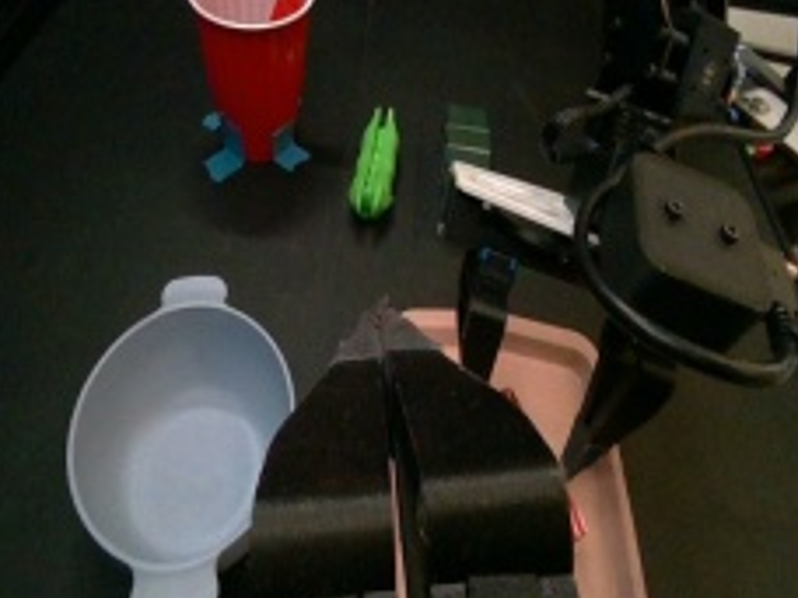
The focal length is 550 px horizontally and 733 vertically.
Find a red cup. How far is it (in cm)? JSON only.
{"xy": [253, 64], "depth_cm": 43.1}
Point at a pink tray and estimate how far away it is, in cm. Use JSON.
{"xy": [551, 368], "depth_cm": 39.0}
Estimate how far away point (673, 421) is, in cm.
37.7
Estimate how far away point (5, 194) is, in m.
0.447
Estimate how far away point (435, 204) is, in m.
0.471
